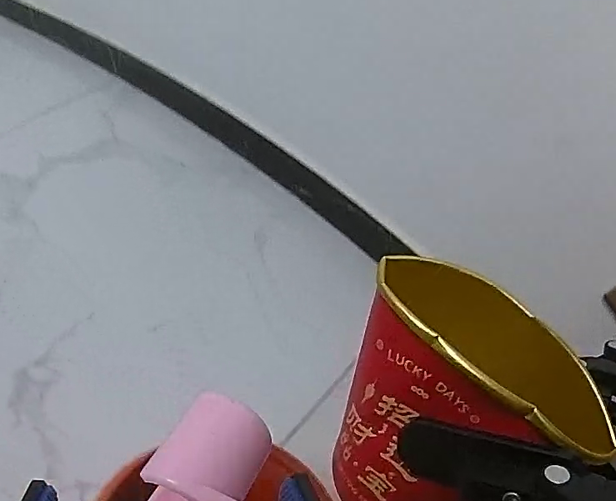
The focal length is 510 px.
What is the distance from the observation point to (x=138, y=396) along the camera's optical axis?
668 mm

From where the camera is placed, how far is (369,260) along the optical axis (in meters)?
0.992

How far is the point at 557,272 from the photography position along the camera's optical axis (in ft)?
2.571

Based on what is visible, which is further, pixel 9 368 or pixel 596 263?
pixel 596 263

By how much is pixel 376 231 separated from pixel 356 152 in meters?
0.153

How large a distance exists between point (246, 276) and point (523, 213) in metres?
0.477

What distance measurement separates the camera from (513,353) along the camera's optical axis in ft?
0.564

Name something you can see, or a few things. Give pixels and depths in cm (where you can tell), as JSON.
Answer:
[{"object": "red paper cup", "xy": [443, 408]}, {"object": "floor", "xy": [17, 233], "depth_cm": 76.5}]

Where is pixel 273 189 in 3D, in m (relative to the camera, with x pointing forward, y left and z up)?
(1.023, 0.064, 0.121)

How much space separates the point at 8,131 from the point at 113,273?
0.434 m

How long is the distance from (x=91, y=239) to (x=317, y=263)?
39.9 centimetres

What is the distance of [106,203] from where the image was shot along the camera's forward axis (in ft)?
2.833

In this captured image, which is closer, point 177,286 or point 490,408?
point 490,408

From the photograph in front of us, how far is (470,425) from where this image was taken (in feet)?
0.428

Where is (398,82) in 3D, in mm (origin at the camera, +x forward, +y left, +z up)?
(790, -156, 270)

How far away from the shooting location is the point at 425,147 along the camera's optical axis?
82.5 cm

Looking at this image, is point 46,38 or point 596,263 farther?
point 46,38

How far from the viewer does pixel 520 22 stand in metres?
0.628
